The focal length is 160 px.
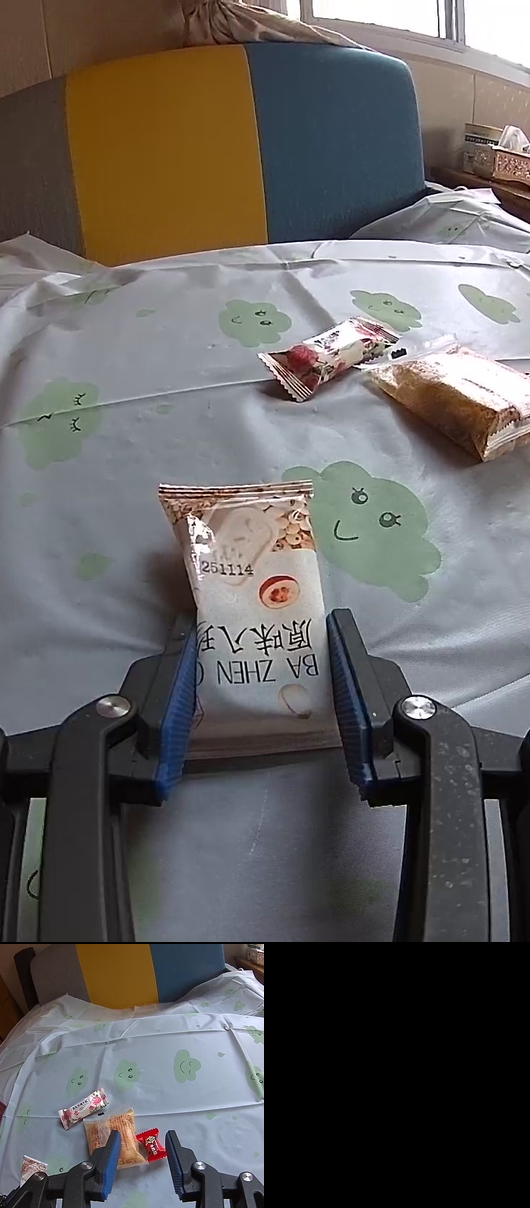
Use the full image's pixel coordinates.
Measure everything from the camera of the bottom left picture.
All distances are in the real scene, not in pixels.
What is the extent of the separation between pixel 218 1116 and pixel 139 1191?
13.7 centimetres

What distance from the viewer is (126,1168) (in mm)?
173

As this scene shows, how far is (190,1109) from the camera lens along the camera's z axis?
0.203m

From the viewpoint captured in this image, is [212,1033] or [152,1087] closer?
[152,1087]

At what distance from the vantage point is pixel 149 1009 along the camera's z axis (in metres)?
0.742

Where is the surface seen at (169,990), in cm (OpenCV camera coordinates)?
(18.1, -44.0, 73.5)

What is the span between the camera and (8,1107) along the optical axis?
29.1 cm

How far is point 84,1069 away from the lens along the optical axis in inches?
11.75

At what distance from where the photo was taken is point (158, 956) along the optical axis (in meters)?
0.625

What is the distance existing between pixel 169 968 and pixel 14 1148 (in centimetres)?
88.3

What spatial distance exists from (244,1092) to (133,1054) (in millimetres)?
196

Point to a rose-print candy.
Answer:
(84, 1113)

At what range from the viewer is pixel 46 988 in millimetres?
803

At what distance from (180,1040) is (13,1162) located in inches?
15.01

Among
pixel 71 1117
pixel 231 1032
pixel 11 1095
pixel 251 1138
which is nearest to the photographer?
pixel 251 1138

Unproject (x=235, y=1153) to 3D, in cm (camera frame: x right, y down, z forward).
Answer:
(12.5, 9.1, 14.9)

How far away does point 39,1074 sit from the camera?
1.069 feet

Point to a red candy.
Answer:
(151, 1144)

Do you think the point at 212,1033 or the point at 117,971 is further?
the point at 117,971
